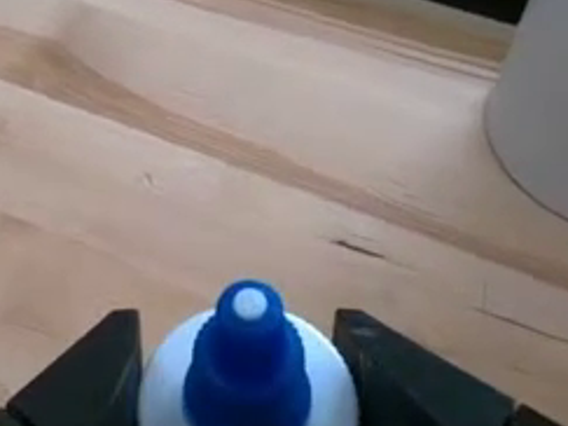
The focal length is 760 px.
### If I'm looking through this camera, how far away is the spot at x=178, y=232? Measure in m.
about 0.214 meters

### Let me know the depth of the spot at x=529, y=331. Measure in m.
about 0.209 meters

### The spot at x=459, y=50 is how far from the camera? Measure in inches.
about 10.4 inches

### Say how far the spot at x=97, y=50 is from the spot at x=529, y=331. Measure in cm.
about 15.8 centimeters

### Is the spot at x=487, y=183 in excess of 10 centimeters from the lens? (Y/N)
Y

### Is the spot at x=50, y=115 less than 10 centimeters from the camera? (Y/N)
N

